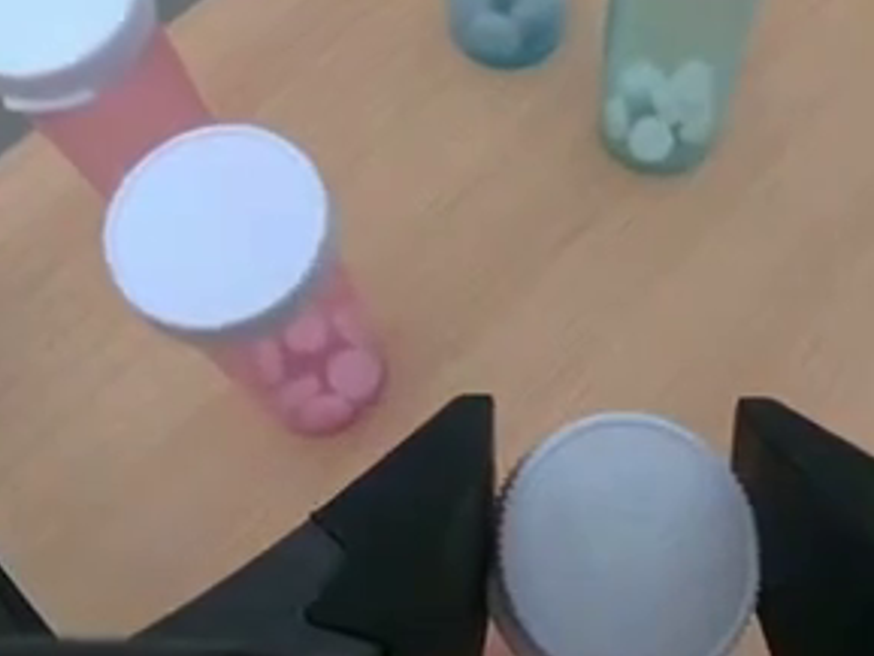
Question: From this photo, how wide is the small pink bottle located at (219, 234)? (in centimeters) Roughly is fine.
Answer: ~2 cm

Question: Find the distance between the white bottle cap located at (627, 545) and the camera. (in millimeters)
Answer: ~84 mm

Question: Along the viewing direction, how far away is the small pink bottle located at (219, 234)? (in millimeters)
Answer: ~109 mm

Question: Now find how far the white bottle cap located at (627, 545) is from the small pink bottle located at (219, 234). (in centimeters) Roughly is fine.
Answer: ~6 cm

